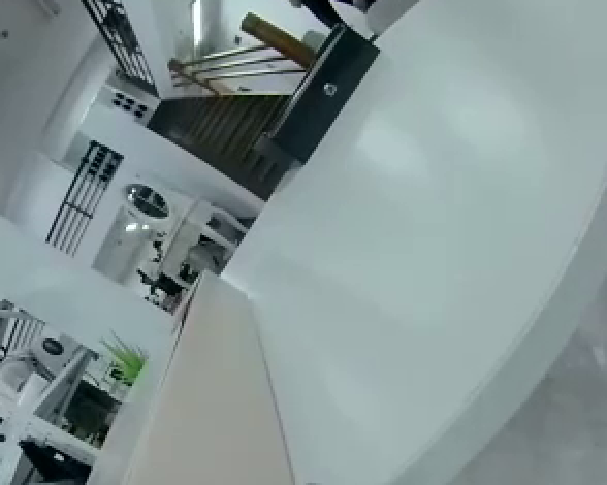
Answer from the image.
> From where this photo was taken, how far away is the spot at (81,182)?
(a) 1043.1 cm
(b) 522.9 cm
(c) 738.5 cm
(b) 522.9 cm
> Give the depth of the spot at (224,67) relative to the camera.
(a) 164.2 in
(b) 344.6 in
(a) 164.2 in
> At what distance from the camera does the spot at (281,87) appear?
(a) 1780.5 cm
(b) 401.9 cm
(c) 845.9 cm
(b) 401.9 cm
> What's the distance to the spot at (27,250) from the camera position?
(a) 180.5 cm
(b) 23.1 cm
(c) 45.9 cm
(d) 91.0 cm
(d) 91.0 cm
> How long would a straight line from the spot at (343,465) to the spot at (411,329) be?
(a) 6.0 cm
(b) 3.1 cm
(a) 6.0 cm
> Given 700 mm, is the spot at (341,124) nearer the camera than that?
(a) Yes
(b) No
(a) Yes
